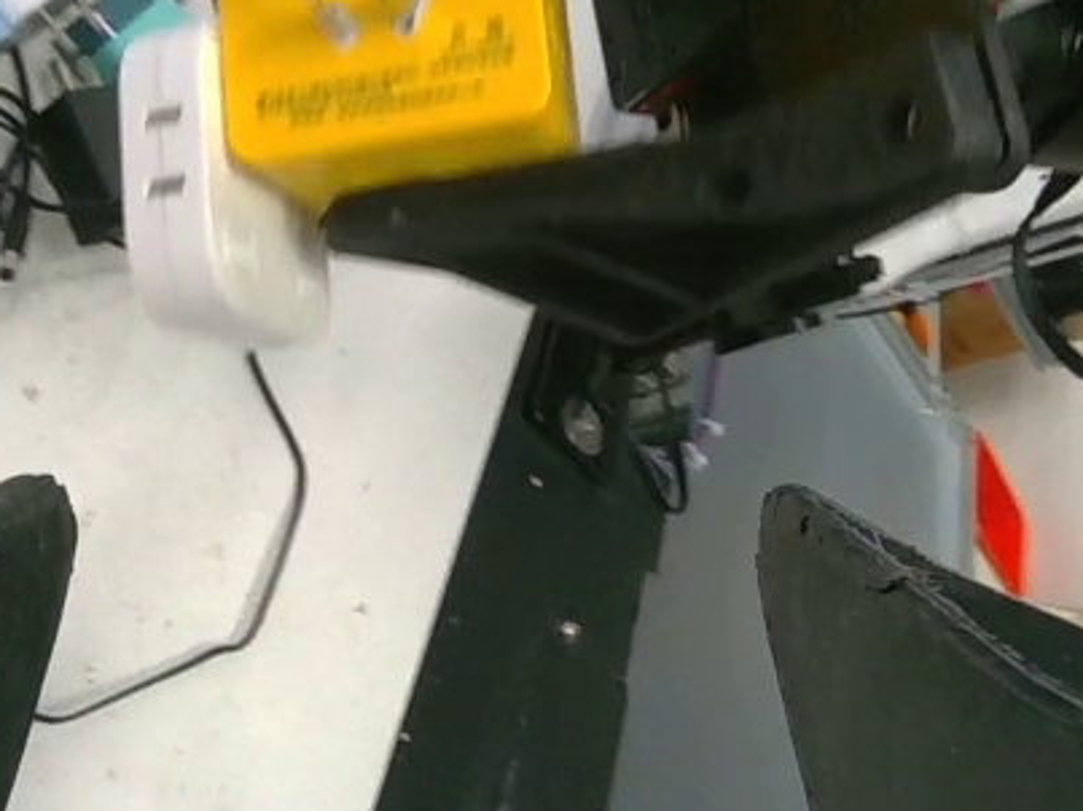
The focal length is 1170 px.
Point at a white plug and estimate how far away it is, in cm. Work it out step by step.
Location: (224, 248)
Opposite edges: (171, 31), (249, 343)
Size in pixels = sqrt((249 - 171)^2 + (343 - 31)^2) = 322 px
Physical size: about 5.9 cm
Depth = focal length * physical size / size in pixels = 1170 * 5.9 / 322 = 21.4 cm
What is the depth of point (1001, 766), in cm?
8.2
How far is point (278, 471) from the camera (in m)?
0.443
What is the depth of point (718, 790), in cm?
61.8
